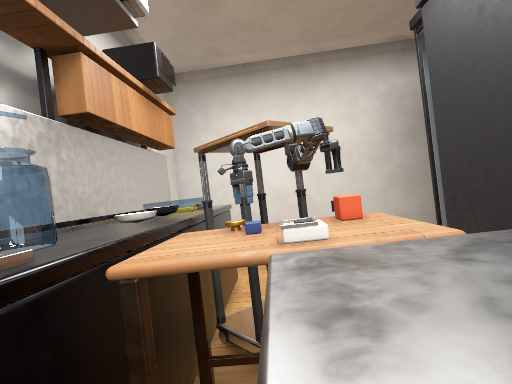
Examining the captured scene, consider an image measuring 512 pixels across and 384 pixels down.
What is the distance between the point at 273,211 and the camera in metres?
4.483

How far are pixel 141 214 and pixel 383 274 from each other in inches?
65.23

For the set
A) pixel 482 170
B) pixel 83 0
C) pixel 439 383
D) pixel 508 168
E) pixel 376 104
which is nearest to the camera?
pixel 439 383

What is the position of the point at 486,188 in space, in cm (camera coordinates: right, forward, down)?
(122.1, 154.7, -1.9)

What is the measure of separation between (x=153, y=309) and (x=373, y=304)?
3.719 feet

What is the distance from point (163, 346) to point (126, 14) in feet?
6.435

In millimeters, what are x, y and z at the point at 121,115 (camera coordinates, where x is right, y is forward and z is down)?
(-1022, 2220, -581)

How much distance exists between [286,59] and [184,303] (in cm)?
398.1

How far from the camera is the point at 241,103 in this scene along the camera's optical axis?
4.503 metres

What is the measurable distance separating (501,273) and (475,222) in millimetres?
1647

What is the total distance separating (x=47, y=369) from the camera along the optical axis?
662mm

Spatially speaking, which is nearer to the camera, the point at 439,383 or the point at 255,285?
the point at 439,383

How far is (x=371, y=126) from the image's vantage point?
437.9cm

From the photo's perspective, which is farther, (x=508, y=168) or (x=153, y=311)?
(x=508, y=168)

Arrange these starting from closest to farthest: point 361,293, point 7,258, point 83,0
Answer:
point 361,293
point 7,258
point 83,0

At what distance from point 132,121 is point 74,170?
69.5 centimetres

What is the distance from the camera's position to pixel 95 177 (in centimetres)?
208.5

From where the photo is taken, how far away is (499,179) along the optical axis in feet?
4.759

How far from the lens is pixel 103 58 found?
1.985 m

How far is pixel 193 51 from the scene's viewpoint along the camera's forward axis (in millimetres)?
3960

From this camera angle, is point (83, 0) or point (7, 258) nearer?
point (7, 258)

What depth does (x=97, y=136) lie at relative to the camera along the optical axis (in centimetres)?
216.9

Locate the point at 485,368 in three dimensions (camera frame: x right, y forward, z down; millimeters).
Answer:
(143, 182, 110)
